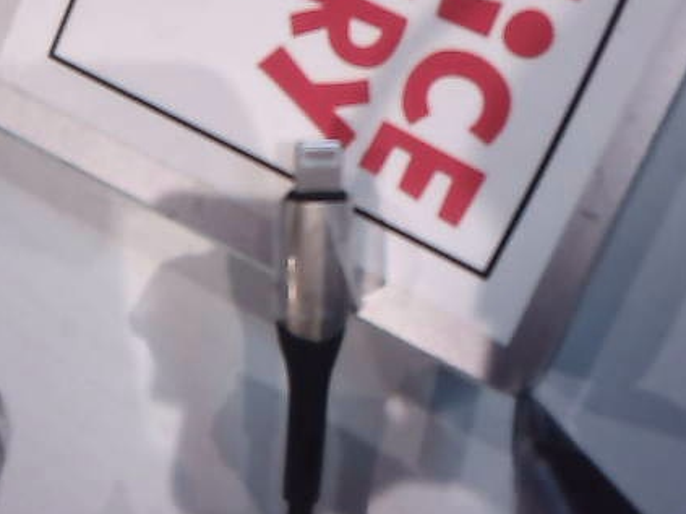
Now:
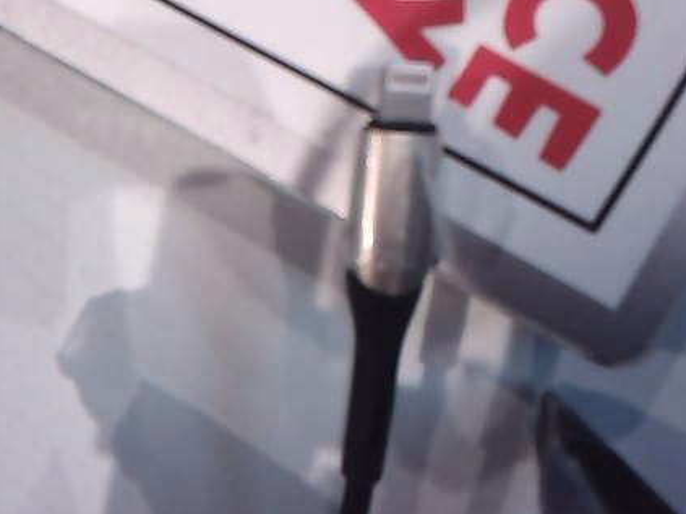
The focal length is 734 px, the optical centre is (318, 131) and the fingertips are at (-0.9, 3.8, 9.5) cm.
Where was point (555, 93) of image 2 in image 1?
[447, 160]
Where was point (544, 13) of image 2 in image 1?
[434, 93]
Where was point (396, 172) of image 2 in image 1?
[311, 236]
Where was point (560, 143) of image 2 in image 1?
[453, 203]
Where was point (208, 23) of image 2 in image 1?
[156, 108]
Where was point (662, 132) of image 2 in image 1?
[536, 191]
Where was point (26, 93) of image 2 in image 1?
[6, 165]
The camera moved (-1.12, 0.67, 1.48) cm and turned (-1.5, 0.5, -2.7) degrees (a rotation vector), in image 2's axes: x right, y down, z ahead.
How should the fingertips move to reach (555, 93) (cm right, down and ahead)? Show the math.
In image 1: (447, 160)
Lens distortion: small
With the camera's turn undone = (447, 160) rotated by (1.5, -0.5, 2.7) degrees = (439, 147)
Shift in x = 439 − 555 = -116 px
Pixels from centre = 439 − 318 = 121 px
Depth = (focal length × move right − pixels from centre × move ahead) / shift = (734 × (-1.12) − 121 × 1.48) / (-116) = (-822.08 − 179.08) / (-116) = -1001.16 / (-116) = 8.6 cm
Right of the camera = (x − centre x) × depth / focal length = (555 − 318) × 8.6 / 734 = 2.8 cm
Down from the camera = (y − centre y) × depth / focal length = (93 − 131) × 8.6 / 734 = -0.4 cm
From the fingertips = (right, down, depth) − fingertips = (2.8, -0.4, 8.6) − (-0.9, 3.8, 9.5) = (3.7, -4.2, -0.9) cm
Would closing now pinch that exact spot? no
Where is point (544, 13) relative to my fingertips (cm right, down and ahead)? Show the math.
In image 1: (434, 93)
Lens distortion: small
With the camera's turn undone = (434, 93) rotated by (1.5, -0.5, 2.7) degrees = (430, 79)
Shift in x = 430 − 544 = -114 px
Pixels from centre = 430 − 318 = 112 px
Depth = (focal length × move right − pixels from centre × move ahead) / shift = (734 × (-1.12) − 112 × 1.48) / (-114) = (-822.08 − 165.76) / (-114) = -987.84 / (-114) = 8.7 cm
Right of the camera = (x − centre x) × depth / focal length = (544 − 318) × 8.7 / 734 = 2.7 cm
Down from the camera = (y − centre y) × depth / focal length = (13 − 131) × 8.7 / 734 = -1.4 cm
From the fingertips = (right, down, depth) − fingertips = (2.7, -1.4, 8.7) − (-0.9, 3.8, 9.5) = (3.6, -5.2, -0.8) cm
Would closing now pinch that exact spot? no
